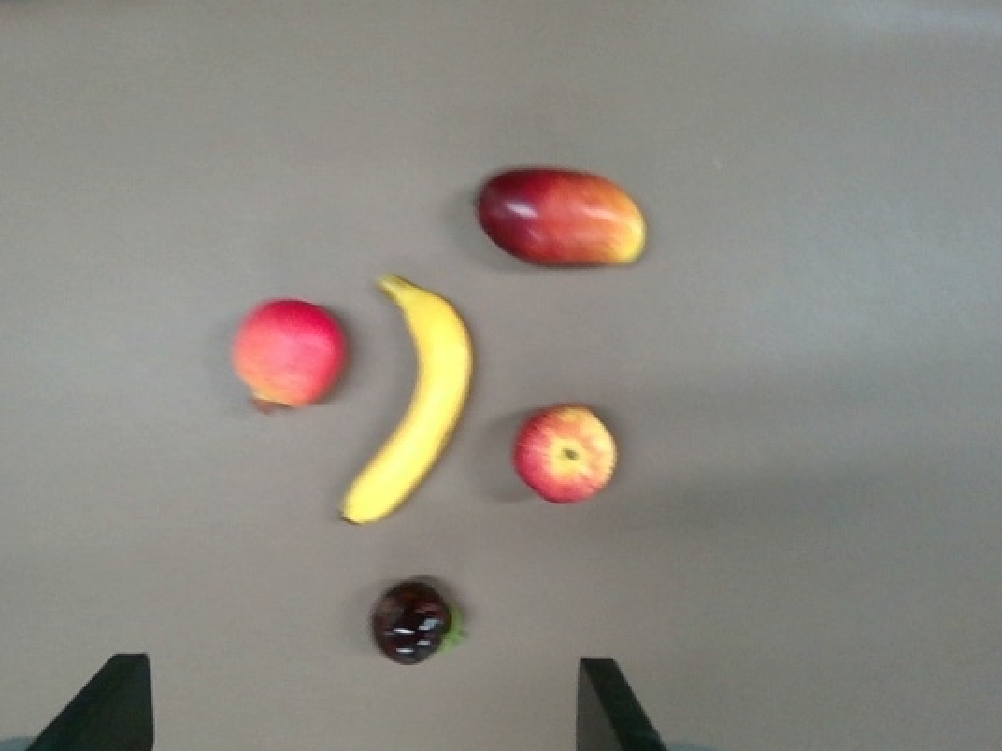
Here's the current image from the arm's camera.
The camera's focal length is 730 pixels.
[request] 10 cm of clearance, enough for the apple at pixel (563, 456)? Return a boolean.
[reply] true
[request] Kindly provide the distance between the banana at pixel (410, 453) and the apple at pixel (563, 456). (in centimetres) Use a full sentence.
[reply] A string stretched from the banana at pixel (410, 453) to the apple at pixel (563, 456) would measure 11.1 cm.
